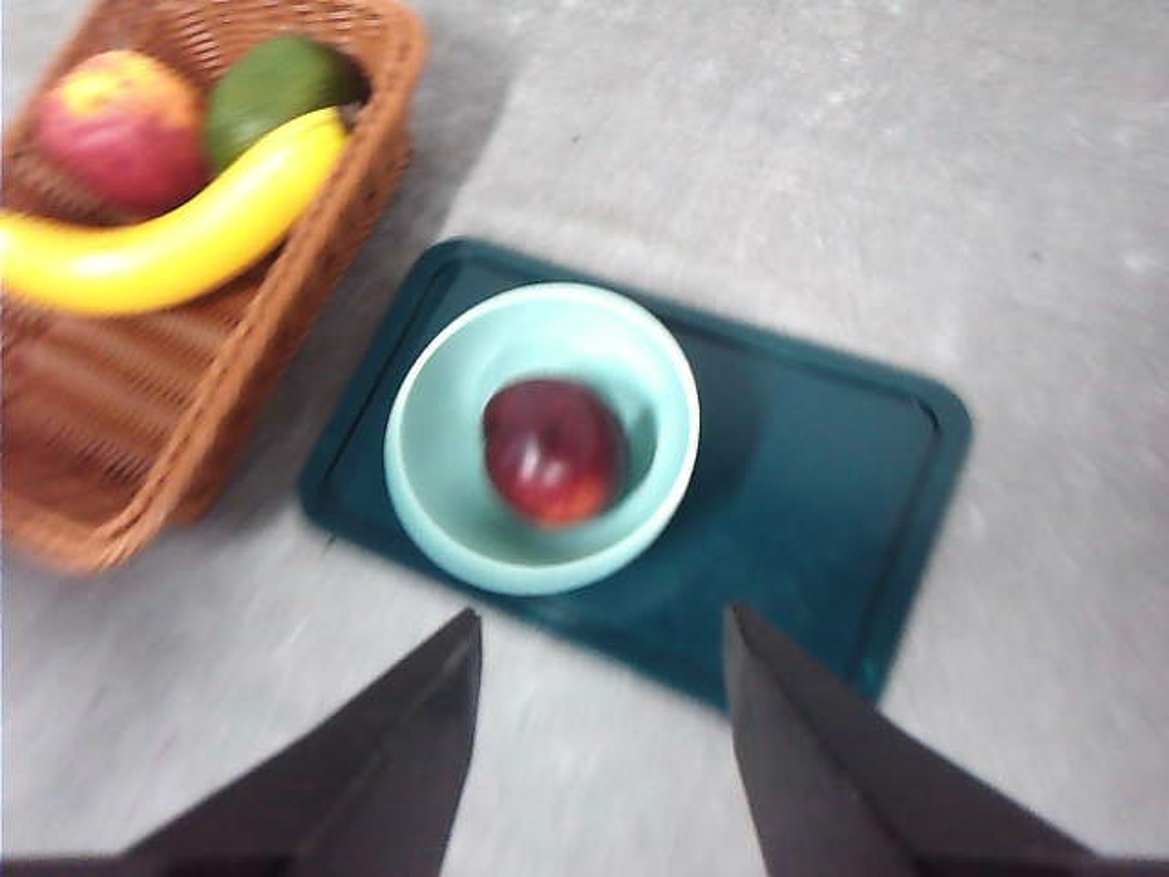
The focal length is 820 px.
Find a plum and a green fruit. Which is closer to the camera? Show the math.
Plum: at (552, 452), depth ≈ 30.8 cm
Green fruit: at (276, 88), depth ≈ 37.7 cm
Depths: 30.8 < 37.7
Answer: plum
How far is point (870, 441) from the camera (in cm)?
34.6
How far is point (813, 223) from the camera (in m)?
0.387
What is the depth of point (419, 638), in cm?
35.6
